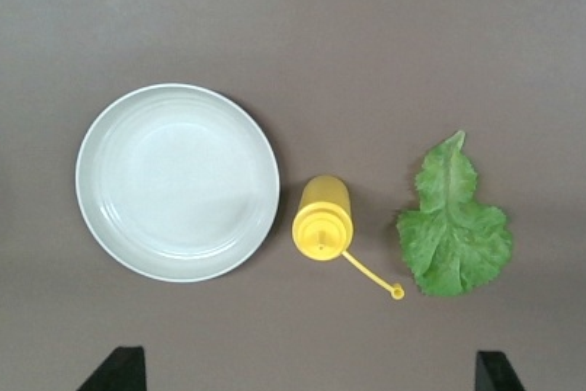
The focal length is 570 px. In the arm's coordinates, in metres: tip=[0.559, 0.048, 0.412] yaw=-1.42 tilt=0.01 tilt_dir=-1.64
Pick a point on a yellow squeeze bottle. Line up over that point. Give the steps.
Yellow squeeze bottle: at (323, 217)
Spot straight below the gripper: (332, 169)
Offset right in the image ~ -0.006 m
Offset up in the image ~ -0.016 m
Image right, in the arm's axes = (cos(yaw), sin(yaw)) = (cos(-1.42), sin(-1.42)) = (0.150, -0.989)
Image up, in the arm's axes = (-sin(yaw), cos(yaw)) = (0.989, 0.150)
Move = offset right * image right + offset up * image up = -0.006 * (0.150, -0.989) + (-0.016) * (0.989, 0.150) = (-0.017, 0.004) m
New position = tip + move = (0.559, 0.048) + (-0.017, 0.004) = (0.542, 0.052) m
Length of the move = sqrt((-0.017)**2 + 0.004**2) = 0.017 m
Lined up before moving (within 0.02 m)? 0.017 < 0.02, so yes
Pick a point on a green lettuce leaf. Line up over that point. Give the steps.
Green lettuce leaf: at (454, 230)
Spot straight below the gripper: (332, 169)
Offset right in the image ~ 0.124 m
Offset up in the image ~ -0.063 m
Image right, in the arm's axes = (cos(yaw), sin(yaw)) = (cos(-1.42), sin(-1.42)) = (0.150, -0.989)
Image up, in the arm's axes = (-sin(yaw), cos(yaw)) = (0.989, 0.150)
Move = offset right * image right + offset up * image up = 0.124 * (0.150, -0.989) + (-0.063) * (0.989, 0.150) = (-0.044, -0.132) m
New position = tip + move = (0.559, 0.048) + (-0.044, -0.132) = (0.515, -0.084) m
Length of the move = sqrt((-0.044)**2 + (-0.132)**2) = 0.139 m
Lined up before moving (within 0.02 m)? 0.139 >= 0.02, so no
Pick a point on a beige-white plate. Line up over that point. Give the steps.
Beige-white plate: at (178, 180)
Spot straight below the gripper: (332, 169)
Offset right in the image ~ -0.156 m
Offset up in the image ~ -0.007 m
Image right, in the arm's axes = (cos(yaw), sin(yaw)) = (cos(-1.42), sin(-1.42)) = (0.150, -0.989)
Image up, in the arm's axes = (-sin(yaw), cos(yaw)) = (0.989, 0.150)
Move = offset right * image right + offset up * image up = -0.156 * (0.150, -0.989) + (-0.007) * (0.989, 0.150) = (-0.030, 0.153) m
New position = tip + move = (0.559, 0.048) + (-0.030, 0.153) = (0.529, 0.201) m
Length of the move = sqrt((-0.030)**2 + 0.153**2) = 0.156 m
Lined up before moving (within 0.02 m)? 0.156 >= 0.02, so no
